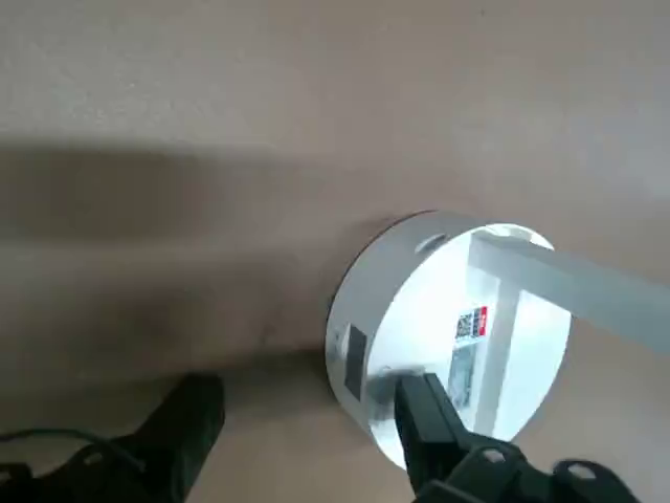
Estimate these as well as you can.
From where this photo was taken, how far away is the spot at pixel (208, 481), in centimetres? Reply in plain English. In camera coordinates, the spot at pixel (208, 481) has a depth of 17.2 centimetres.
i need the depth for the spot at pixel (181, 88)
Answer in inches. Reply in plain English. The distance between the lens and the spot at pixel (181, 88) is 5.3 inches.
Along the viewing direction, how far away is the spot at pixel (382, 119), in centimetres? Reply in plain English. Along the camera's viewing axis, the spot at pixel (382, 119) is 17.0 centimetres out.
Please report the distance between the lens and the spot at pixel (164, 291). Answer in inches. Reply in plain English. The spot at pixel (164, 291) appears at a camera distance of 5.8 inches.
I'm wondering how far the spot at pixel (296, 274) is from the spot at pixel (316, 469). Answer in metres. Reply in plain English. A string stretched from the spot at pixel (316, 469) to the spot at pixel (296, 274) would measure 0.101 metres.
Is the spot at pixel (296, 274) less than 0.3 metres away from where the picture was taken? yep
